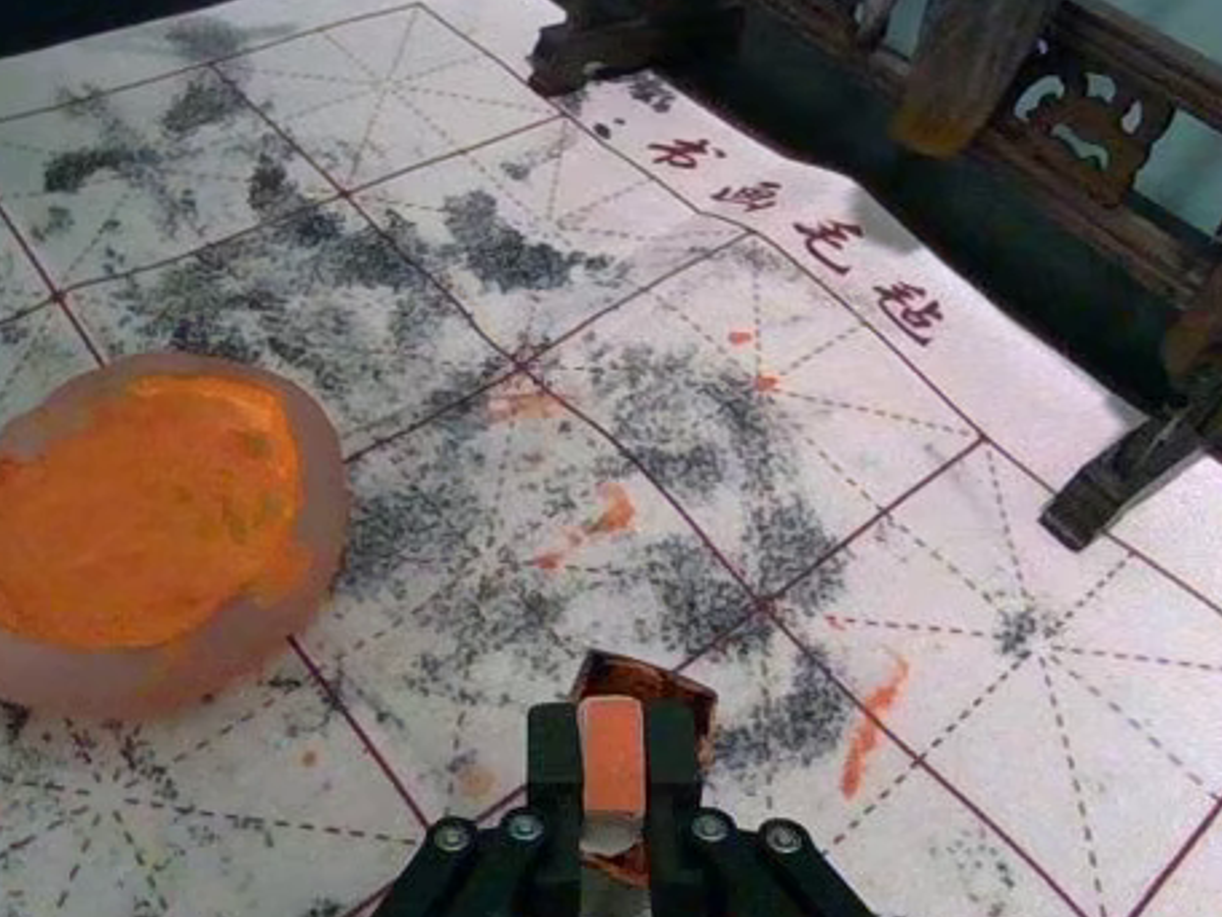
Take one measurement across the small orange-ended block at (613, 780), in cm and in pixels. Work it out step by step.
Real size ≈ 2.1 cm
Endpoints: (611, 695), (615, 851)
Size in pixels = √((615 - 611)² + (851 - 695)²) = 156 px
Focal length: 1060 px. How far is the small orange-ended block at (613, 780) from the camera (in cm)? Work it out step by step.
Distance = focal length × real size / size in pixels = 1060 × 2.1 / 156 = 14.3 cm
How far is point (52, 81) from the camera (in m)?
0.39
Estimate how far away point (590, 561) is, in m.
0.27
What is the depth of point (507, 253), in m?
0.35
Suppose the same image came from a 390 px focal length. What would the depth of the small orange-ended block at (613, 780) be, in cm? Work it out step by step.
Distance = focal length × real size / size in pixels = 390 × 2.1 / 156 = 5.2 cm
